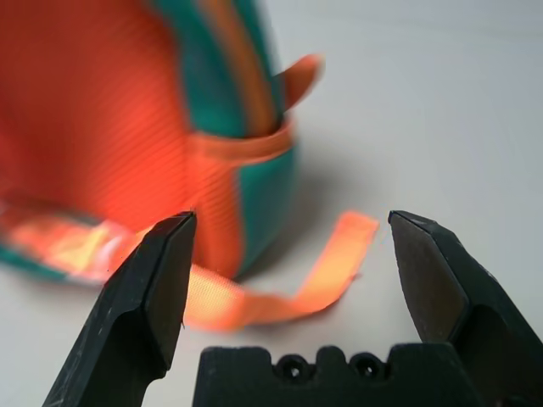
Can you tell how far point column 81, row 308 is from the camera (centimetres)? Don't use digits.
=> Twenty-three centimetres
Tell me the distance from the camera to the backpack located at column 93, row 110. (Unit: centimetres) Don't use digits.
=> Eighteen centimetres
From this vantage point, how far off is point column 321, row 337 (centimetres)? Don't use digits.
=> Twenty centimetres
